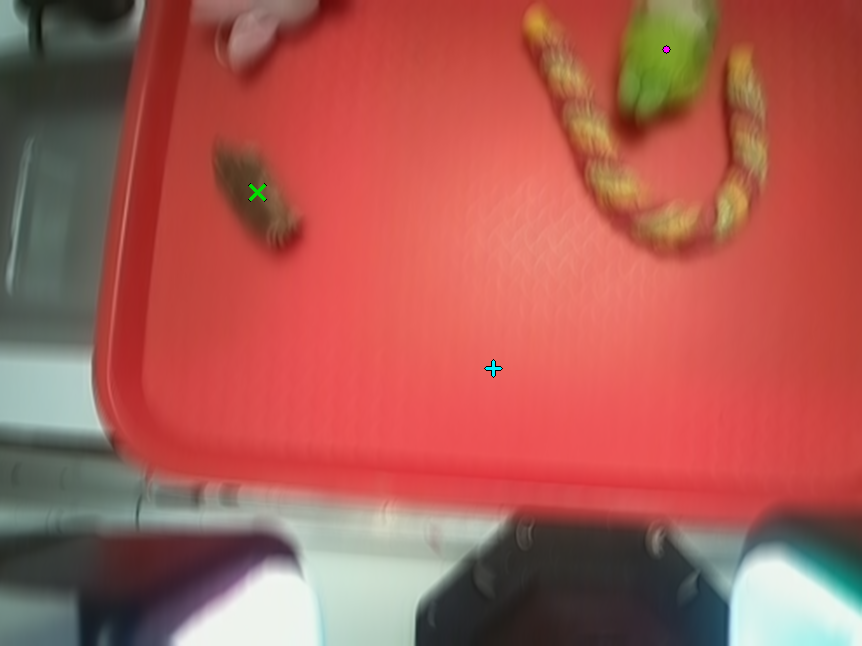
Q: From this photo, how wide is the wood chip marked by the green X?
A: 2.5 cm
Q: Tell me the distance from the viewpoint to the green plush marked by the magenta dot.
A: Somewhere near 25.8 cm.
